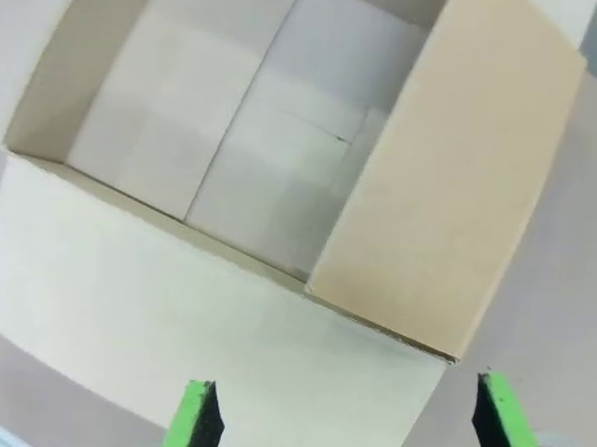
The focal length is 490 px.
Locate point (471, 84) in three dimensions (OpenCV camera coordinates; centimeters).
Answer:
(10.3, -8.5, 27.2)

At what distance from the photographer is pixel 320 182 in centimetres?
39.9

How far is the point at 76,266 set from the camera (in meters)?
0.309

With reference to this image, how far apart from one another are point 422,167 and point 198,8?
25.6cm

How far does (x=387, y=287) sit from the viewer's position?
277 millimetres

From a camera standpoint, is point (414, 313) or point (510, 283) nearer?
point (414, 313)

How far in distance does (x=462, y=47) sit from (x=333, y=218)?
18.0 cm

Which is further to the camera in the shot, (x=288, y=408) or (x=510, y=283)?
(x=510, y=283)

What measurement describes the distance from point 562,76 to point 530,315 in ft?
0.724

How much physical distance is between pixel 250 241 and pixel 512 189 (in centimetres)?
20.9

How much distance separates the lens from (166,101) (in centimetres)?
39.6

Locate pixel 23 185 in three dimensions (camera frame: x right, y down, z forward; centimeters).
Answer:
(-19.4, -2.9, 30.5)

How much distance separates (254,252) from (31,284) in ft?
0.589

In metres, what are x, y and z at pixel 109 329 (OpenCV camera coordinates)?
(-0.131, 0.071, 0.312)

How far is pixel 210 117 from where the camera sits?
0.396 metres

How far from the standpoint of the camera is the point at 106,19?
1.132 ft

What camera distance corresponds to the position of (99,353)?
314 millimetres

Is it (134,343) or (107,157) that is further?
(107,157)

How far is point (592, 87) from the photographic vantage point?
0.402 m

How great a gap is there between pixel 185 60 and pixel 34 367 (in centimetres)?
31.6

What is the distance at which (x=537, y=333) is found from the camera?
0.404m
